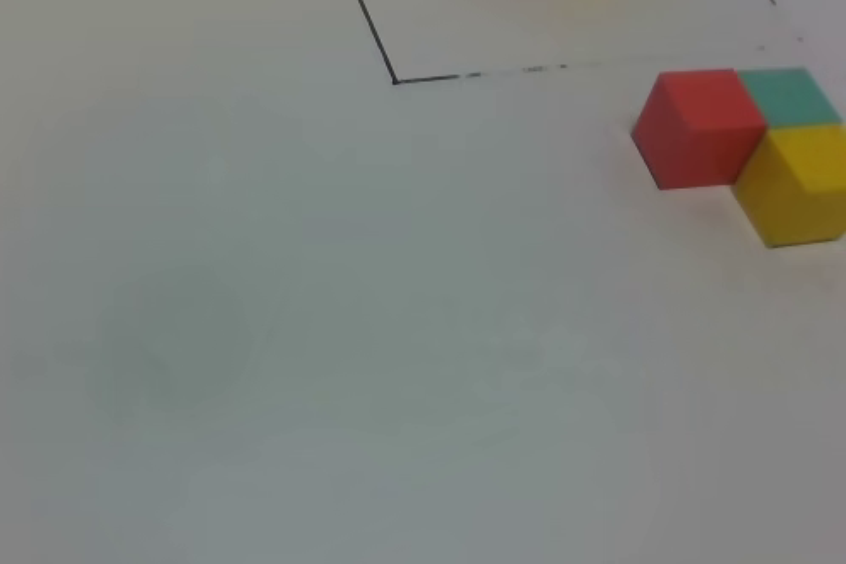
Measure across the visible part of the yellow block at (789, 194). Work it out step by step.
True span ~ 4.9 cm
Opposite edges: (789, 129), (789, 243)
Span in the image = 243 - 129 = 114 px
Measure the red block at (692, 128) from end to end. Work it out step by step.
True span ~ 6.0 cm
Opposite edges: (632, 132), (766, 125)
Span in the image = sqrt((766 - 632)**2 + (132 - 125)**2) = 134 px
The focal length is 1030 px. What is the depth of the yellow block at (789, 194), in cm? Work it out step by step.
Distance from the camera = focal length * true span / span in the image = 1030 * 4.9 / 114 = 44.3 cm
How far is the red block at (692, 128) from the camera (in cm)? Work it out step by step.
Distance from the camera = focal length * true span / span in the image = 1030 * 6.0 / 134 = 46.1 cm
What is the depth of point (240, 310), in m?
0.423
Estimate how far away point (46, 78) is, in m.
0.493
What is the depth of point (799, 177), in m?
0.441
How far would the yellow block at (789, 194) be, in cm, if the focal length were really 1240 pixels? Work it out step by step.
Distance from the camera = focal length * true span / span in the image = 1240 * 4.9 / 114 = 53.3 cm
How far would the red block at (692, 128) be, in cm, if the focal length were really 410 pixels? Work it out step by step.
Distance from the camera = focal length * true span / span in the image = 410 * 6.0 / 134 = 18.4 cm
